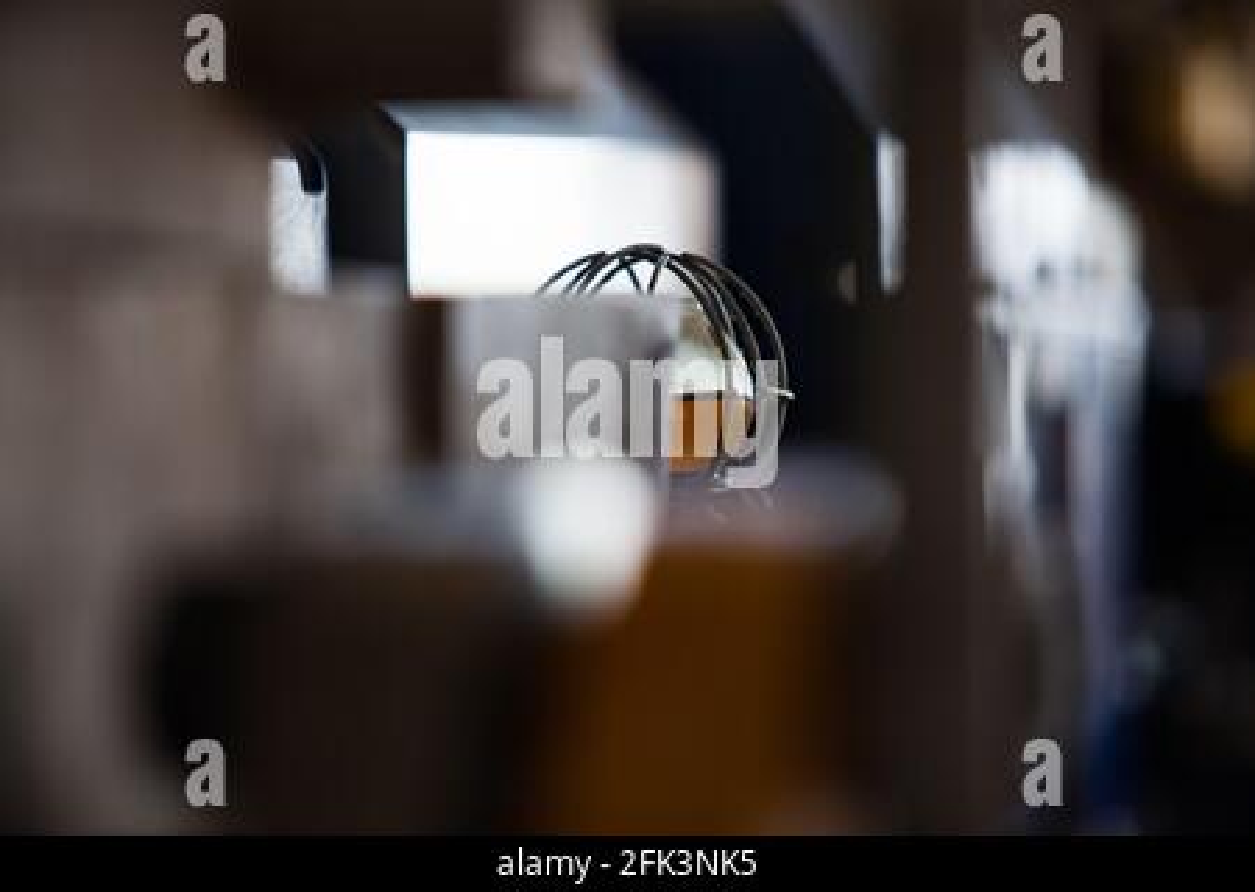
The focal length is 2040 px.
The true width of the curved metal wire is 15cm.
